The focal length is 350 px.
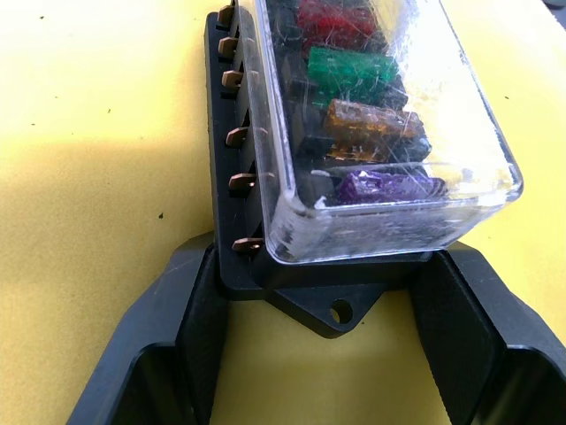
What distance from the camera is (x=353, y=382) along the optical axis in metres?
0.085

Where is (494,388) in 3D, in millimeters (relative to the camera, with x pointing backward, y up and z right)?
(-60, -31, 36)

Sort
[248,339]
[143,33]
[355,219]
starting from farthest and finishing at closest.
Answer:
[143,33], [248,339], [355,219]

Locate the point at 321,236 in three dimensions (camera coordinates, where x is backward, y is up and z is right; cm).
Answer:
(-6.4, -0.5, 0.7)

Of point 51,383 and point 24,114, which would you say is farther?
point 24,114

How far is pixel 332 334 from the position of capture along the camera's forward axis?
78 mm

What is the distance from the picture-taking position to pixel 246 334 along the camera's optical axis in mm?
86

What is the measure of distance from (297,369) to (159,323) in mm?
39

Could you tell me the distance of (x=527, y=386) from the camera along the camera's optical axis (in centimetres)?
5.8

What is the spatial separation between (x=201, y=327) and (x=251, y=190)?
0.030 metres

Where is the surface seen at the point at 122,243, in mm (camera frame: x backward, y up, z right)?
(-89, -8, -41)

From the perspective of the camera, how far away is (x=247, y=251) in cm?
7.5

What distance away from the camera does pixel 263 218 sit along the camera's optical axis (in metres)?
0.069

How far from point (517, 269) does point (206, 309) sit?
96 mm

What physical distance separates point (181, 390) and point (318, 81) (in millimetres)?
67

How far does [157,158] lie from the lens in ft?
0.338

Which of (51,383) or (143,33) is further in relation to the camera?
(143,33)

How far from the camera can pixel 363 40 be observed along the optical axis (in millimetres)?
85

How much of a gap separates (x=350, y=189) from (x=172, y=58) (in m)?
0.095

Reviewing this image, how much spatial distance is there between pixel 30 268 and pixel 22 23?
0.090 m

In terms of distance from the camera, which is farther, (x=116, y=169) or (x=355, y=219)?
(x=116, y=169)

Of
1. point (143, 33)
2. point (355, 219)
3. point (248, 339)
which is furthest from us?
point (143, 33)

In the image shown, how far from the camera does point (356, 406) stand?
0.082 metres
